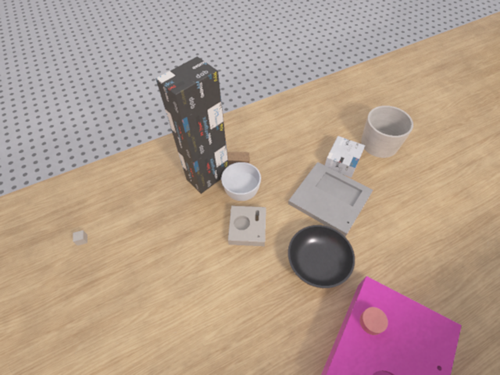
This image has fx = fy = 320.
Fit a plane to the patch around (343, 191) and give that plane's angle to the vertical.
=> ~90 deg
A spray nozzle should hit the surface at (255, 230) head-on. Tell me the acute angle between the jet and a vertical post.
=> ~0 deg
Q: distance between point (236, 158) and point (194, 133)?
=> ~16.5 centimetres
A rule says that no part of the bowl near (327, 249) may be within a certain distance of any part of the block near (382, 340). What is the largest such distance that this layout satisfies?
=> ~1.8 centimetres
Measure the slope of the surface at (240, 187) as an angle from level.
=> ~0 deg
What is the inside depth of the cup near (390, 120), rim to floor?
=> ~6.1 centimetres
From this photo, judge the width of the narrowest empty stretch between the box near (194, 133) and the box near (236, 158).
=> ~0.6 centimetres
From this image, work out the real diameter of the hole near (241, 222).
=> ~2.8 centimetres
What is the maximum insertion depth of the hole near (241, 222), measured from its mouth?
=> ~1.0 centimetres
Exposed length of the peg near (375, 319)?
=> ~1.6 centimetres
